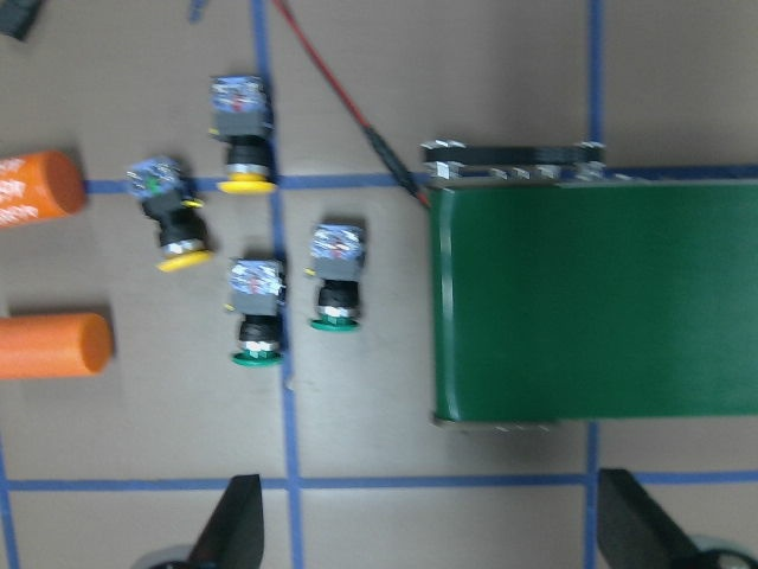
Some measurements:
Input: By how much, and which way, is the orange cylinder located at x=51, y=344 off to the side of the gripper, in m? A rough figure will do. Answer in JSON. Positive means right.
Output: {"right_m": -0.25}
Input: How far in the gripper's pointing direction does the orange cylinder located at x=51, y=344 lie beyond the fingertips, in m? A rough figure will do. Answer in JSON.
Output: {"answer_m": 0.22}
